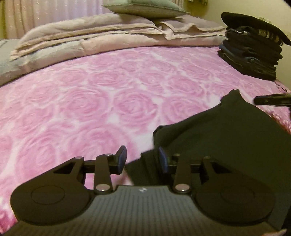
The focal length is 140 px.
**Question:** Check if the pink rose-patterned bedspread at x=90, y=108 is closer to camera than the grey-green pillow at x=145, y=9.
A) No
B) Yes
**Answer:** B

**Question:** Check if point x=83, y=204 is closer to camera than point x=169, y=77.
A) Yes
B) No
**Answer:** A

**Question:** Check if point x=51, y=128 is closer to camera than point x=214, y=175.
A) Yes
B) No
**Answer:** B

**Question:** Check if point x=60, y=101 is closer to camera than point x=62, y=19.
A) No
B) Yes
**Answer:** B

**Question:** What's the distance from my viewpoint to point x=62, y=149?
A) 18.8 cm
B) 30.4 cm
**Answer:** A

